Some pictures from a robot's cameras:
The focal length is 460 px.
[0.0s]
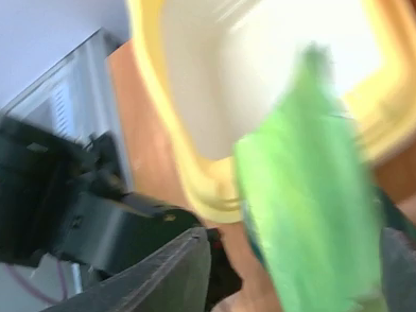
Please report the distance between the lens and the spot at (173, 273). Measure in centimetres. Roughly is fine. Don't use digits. Eleven centimetres.
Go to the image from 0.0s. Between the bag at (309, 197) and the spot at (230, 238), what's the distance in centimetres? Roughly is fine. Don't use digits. Thirty-three centimetres.
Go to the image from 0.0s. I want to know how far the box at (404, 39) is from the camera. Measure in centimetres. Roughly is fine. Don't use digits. Thirty-eight centimetres.
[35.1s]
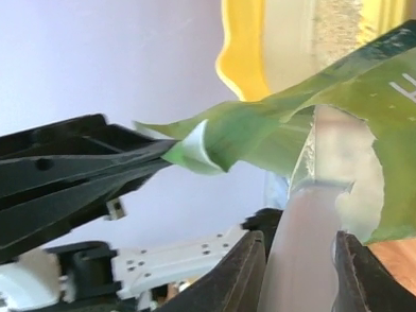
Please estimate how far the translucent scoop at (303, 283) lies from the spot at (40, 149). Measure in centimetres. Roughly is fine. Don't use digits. Twenty-three centimetres.
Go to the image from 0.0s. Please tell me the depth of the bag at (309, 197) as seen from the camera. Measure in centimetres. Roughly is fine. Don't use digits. Twenty-two centimetres.
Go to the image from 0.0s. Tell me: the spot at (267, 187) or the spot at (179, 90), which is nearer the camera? The spot at (267, 187).
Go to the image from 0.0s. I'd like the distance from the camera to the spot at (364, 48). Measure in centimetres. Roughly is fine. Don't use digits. Fifty-one centimetres.
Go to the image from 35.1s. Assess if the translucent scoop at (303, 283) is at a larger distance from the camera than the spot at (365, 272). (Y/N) Y.
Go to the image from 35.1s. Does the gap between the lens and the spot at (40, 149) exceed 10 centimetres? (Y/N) Y.
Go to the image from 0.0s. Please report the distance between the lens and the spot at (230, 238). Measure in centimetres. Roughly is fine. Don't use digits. Fifty-four centimetres.
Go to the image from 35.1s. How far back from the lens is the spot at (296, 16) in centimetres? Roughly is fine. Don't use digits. Seventy-two centimetres.
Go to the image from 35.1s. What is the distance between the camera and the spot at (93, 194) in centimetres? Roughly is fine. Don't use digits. Thirty centimetres.
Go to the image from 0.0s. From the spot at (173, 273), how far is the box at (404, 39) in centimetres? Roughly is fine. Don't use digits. Thirty-five centimetres.
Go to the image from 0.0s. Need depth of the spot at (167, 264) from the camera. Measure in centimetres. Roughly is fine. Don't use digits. Eleven centimetres.
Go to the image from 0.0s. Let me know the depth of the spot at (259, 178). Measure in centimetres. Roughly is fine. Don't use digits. Twenty-seven centimetres.
